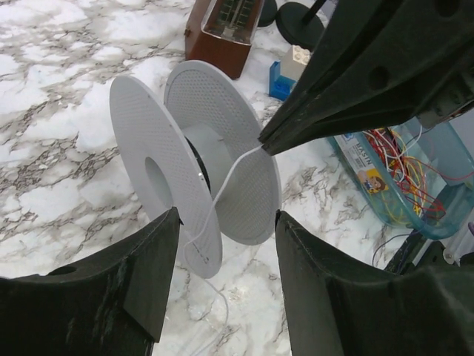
Along the camera axes (x right, y down, z forward), how far is the spool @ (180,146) from the camera in each direction? Give signed values in millimetres.
[-39, -24, 195]
